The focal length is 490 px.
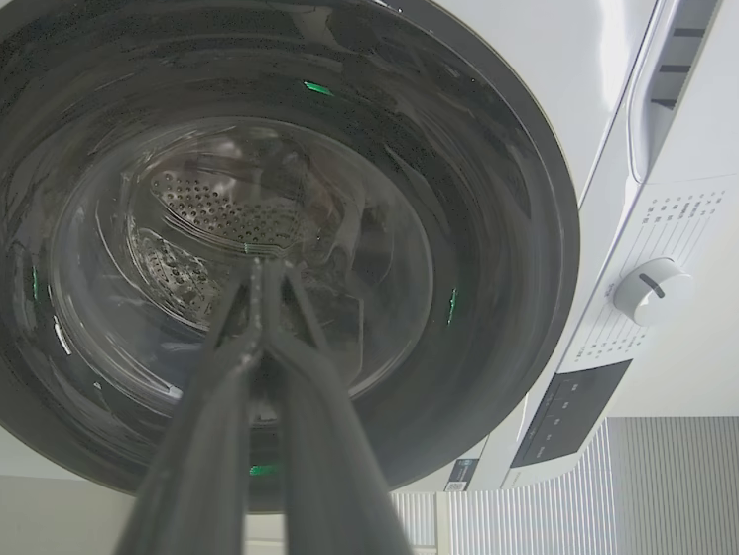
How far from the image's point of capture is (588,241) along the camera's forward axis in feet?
1.380

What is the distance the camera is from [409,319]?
0.418 metres

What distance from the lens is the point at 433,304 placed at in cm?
40.0

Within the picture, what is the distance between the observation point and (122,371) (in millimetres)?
419

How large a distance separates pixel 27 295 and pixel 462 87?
1.132 feet

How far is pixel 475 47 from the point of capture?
268 mm

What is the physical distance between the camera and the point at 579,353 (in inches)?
19.80

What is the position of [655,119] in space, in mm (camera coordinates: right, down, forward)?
(197, -111, 369)

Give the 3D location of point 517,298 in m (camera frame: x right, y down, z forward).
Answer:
(0.105, 0.014, 0.380)

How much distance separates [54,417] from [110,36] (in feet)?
1.080

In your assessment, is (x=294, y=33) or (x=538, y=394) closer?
(x=294, y=33)

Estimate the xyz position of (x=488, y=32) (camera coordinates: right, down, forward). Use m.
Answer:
(0.070, -0.146, 0.295)

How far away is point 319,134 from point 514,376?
0.817 ft

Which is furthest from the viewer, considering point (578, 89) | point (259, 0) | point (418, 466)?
point (418, 466)

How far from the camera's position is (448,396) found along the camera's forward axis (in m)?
0.433

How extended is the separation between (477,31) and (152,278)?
1.060 feet

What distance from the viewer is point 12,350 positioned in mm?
354

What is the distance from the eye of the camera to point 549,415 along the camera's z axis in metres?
0.559

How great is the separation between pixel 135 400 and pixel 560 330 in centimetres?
36.5

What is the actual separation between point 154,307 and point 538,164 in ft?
1.111

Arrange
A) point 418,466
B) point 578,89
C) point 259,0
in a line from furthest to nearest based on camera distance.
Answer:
point 418,466 → point 578,89 → point 259,0

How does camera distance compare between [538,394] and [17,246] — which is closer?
[17,246]

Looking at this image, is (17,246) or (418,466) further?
(418,466)
